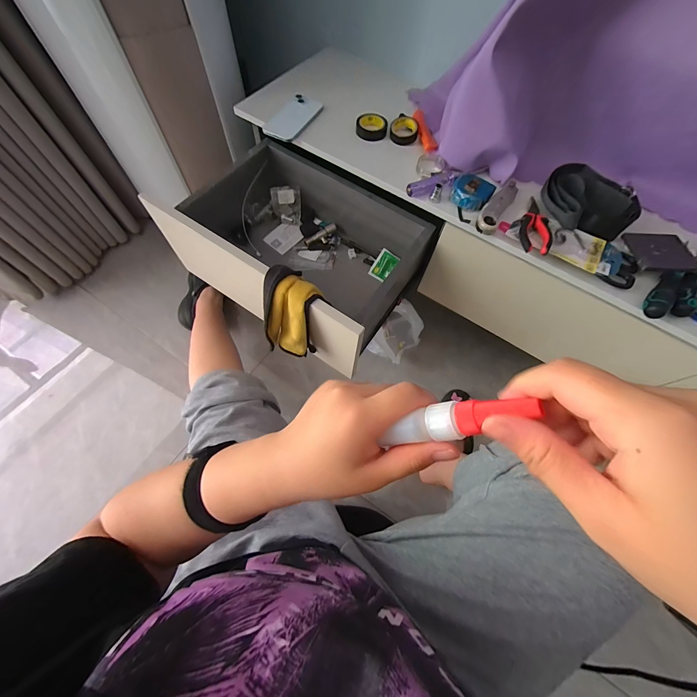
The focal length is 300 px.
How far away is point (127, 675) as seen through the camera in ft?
0.51

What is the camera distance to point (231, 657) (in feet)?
0.57

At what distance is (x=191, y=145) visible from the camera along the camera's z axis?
2.587ft

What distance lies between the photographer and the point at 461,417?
0.539 ft

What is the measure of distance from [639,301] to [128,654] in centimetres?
70.8

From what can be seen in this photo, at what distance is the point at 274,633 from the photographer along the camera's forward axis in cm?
18.5

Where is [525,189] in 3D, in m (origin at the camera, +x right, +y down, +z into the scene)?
(0.340, -0.305, 0.584)

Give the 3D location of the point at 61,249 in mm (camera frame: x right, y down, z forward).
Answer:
(-852, -294, 903)

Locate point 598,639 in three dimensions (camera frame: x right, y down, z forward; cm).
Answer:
(25.7, 30.0, 31.3)

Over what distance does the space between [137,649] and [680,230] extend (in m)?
0.92

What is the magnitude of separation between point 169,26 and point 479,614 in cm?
113.7

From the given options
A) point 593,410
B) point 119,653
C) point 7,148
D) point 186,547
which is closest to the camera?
point 593,410

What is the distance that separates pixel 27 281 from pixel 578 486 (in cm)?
129.2

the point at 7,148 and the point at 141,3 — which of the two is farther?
the point at 7,148

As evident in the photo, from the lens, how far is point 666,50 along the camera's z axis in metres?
0.44

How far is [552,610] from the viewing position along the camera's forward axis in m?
0.32

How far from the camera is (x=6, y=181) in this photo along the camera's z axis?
0.75m

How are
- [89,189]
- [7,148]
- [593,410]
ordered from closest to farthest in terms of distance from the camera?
[593,410]
[7,148]
[89,189]

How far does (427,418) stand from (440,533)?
31.8 centimetres

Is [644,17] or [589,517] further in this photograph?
[644,17]

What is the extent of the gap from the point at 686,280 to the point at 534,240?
24.8cm

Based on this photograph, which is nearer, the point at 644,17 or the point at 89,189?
the point at 644,17

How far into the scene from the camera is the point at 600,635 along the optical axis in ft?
1.02
